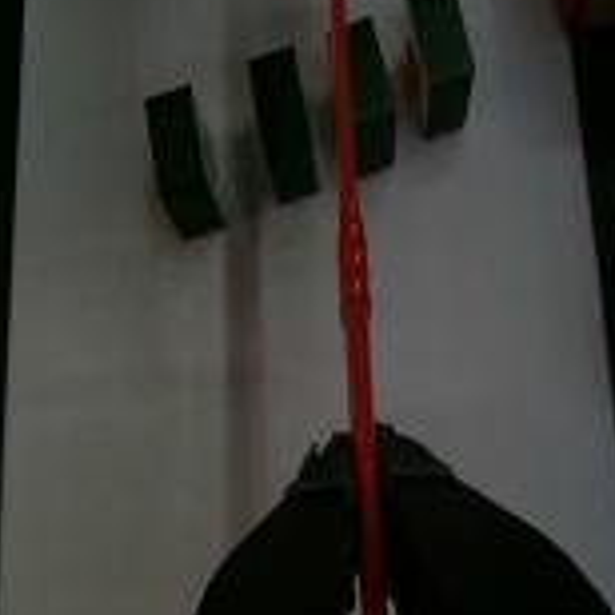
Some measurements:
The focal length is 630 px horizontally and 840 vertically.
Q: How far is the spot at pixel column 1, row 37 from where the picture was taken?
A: ~34.5 cm
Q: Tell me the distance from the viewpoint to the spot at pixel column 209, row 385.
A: ~28.6 cm
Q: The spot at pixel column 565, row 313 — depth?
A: ~25.9 cm
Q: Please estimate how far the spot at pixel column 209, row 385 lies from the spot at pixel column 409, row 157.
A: ~11.9 cm
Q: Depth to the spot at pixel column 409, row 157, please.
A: ~28.7 cm
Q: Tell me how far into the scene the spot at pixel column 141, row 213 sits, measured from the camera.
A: ~30.9 cm
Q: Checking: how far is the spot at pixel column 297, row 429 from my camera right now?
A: ~27.4 cm
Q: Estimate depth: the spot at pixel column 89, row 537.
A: ~28.4 cm
